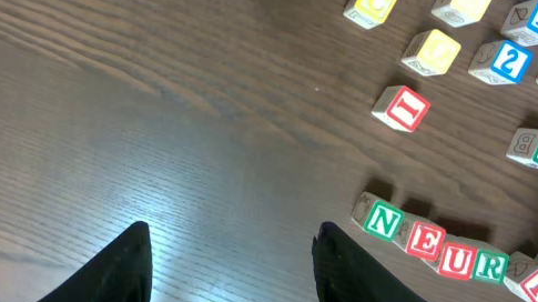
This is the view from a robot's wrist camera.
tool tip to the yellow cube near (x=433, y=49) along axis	23.2 cm
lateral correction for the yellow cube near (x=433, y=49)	Right
